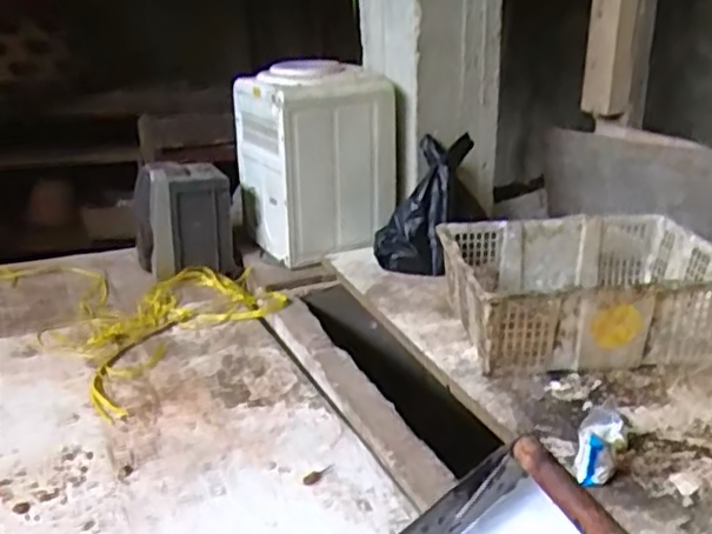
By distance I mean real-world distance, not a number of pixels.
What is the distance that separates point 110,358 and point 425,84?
0.961m

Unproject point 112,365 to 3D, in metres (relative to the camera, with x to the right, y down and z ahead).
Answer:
(-0.453, 0.183, 1.351)

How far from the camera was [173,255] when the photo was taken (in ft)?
6.382

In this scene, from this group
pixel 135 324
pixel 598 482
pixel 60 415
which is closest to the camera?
pixel 598 482

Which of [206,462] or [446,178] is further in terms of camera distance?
[446,178]

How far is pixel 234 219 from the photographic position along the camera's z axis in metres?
2.055

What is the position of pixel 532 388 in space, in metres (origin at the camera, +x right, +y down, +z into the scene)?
(0.292, 0.201, 1.228)

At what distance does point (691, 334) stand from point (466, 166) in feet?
2.322

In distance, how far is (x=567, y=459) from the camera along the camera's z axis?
1.057 meters

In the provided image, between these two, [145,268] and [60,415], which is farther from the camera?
[145,268]

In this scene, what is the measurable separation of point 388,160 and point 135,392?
0.827 metres

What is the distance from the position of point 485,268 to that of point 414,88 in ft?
1.726

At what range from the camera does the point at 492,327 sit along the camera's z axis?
1.187 metres

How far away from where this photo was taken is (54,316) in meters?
1.637

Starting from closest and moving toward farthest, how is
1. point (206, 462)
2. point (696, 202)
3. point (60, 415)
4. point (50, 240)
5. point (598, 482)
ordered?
point (598, 482) < point (206, 462) < point (60, 415) < point (696, 202) < point (50, 240)

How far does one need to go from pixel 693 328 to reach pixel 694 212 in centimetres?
53.7

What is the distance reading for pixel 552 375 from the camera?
50.03 inches

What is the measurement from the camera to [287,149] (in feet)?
5.370

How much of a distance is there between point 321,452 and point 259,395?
0.689 feet

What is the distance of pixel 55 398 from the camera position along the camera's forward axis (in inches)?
48.99

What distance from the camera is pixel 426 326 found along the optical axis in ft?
4.712

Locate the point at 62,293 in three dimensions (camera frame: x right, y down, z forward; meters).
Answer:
(-0.696, 0.063, 1.724)

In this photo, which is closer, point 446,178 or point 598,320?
point 598,320
